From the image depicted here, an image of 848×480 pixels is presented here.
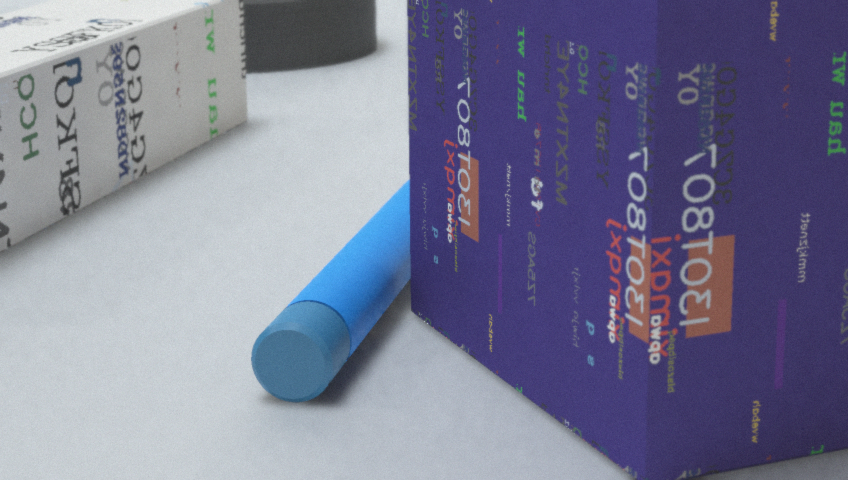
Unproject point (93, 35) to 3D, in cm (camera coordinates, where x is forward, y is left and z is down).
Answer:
(42.0, 8.1, -5.0)

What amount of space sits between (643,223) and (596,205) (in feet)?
0.046

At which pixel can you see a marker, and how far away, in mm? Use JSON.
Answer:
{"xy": [336, 307], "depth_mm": 294}

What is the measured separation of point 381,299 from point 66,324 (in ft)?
0.203

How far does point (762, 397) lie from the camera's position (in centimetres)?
25.4

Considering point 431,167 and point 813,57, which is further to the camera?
point 431,167

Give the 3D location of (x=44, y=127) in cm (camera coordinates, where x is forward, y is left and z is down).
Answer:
(38.9, 8.6, -2.6)

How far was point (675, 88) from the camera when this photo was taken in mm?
235

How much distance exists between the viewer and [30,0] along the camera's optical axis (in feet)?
2.554

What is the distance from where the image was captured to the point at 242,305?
13.27 inches

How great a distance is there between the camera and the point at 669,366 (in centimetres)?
24.6

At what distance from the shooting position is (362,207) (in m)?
0.410

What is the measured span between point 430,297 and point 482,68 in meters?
0.053

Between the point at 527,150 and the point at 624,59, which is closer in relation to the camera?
the point at 624,59

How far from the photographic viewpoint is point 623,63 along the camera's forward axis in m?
0.241

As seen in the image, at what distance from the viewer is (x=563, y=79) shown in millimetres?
259

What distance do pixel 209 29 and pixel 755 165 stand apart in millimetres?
261

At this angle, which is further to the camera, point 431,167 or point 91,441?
point 431,167
